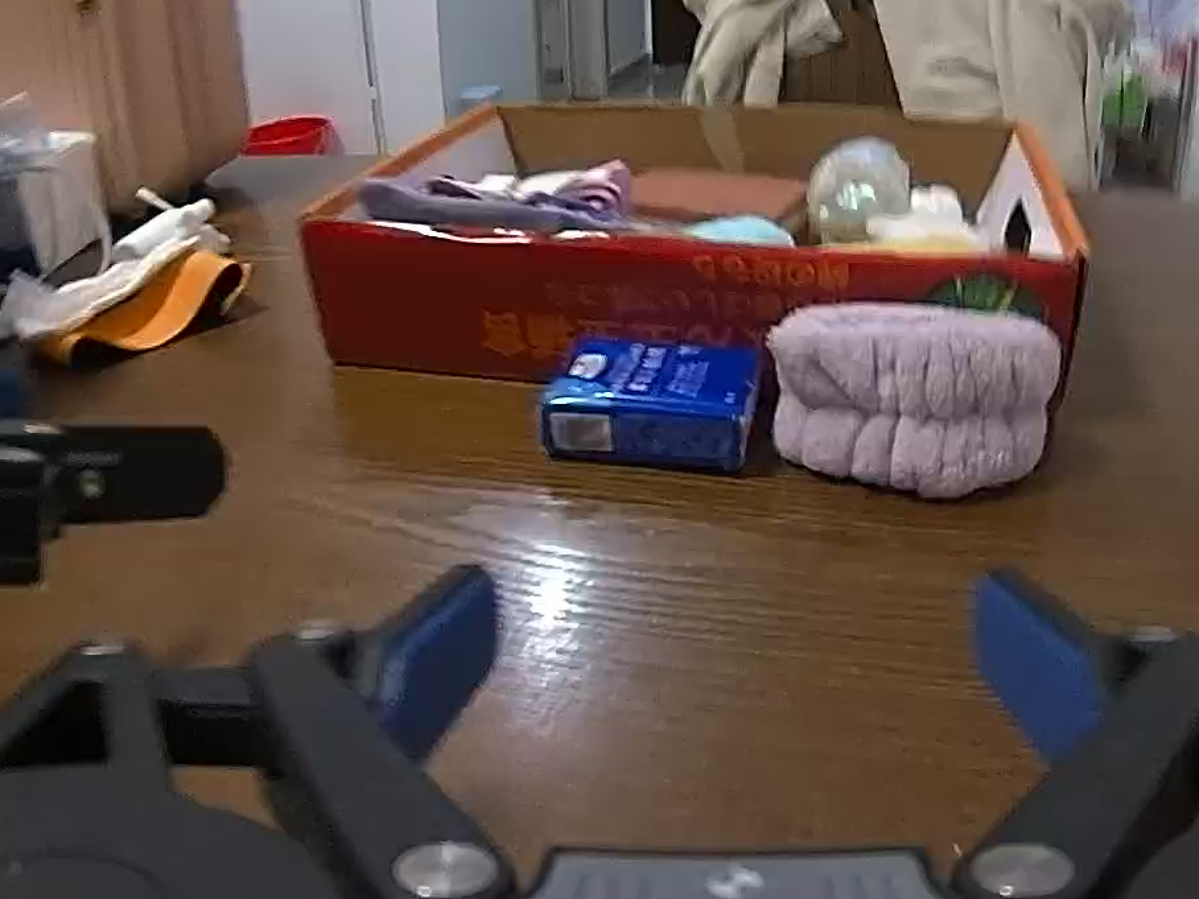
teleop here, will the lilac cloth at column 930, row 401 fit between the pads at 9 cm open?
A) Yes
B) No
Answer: A)
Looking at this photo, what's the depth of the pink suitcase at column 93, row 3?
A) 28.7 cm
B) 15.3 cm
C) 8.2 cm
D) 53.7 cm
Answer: D)
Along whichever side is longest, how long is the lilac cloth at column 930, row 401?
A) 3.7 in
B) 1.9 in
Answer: A)
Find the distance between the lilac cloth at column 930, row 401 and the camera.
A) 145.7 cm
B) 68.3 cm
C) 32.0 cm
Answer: C)
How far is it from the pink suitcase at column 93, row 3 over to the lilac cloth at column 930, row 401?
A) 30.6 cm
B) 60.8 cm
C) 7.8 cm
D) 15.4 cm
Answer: B)
